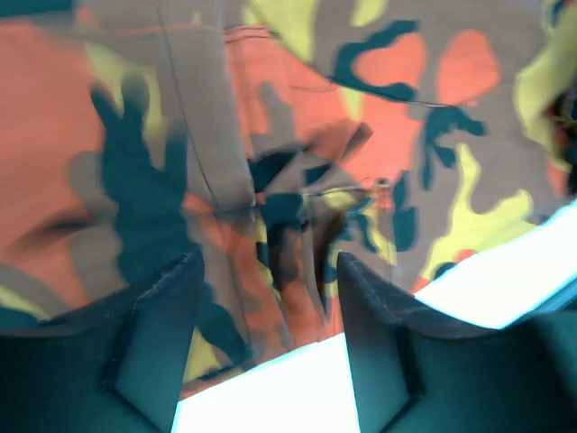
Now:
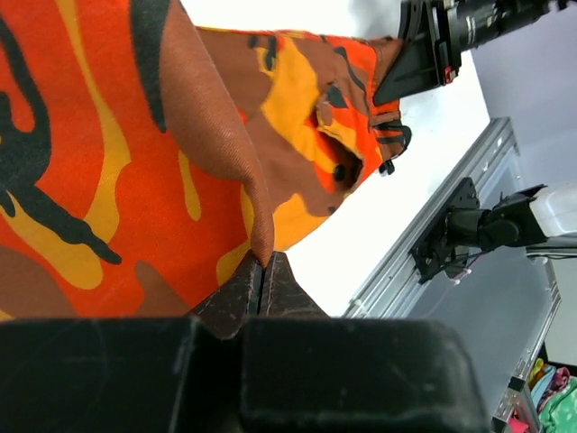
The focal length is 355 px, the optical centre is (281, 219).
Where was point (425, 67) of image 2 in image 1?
out of view
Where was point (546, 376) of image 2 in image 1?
out of view
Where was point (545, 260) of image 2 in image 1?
out of view
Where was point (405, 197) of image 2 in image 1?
[538, 273]
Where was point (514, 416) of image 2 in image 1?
out of view
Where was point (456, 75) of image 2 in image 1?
out of view
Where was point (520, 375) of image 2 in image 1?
out of view
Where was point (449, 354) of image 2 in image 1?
on the gripper
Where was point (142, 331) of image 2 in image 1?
on the gripper
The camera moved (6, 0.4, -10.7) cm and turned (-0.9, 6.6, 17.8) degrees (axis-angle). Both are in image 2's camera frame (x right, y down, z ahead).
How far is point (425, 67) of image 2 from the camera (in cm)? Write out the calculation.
In image 1: out of view, so can't triangulate
Estimated depth ≈ 41.5 cm
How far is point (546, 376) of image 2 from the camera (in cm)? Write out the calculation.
In image 1: out of view, so can't triangulate
Estimated depth ≈ 148.3 cm
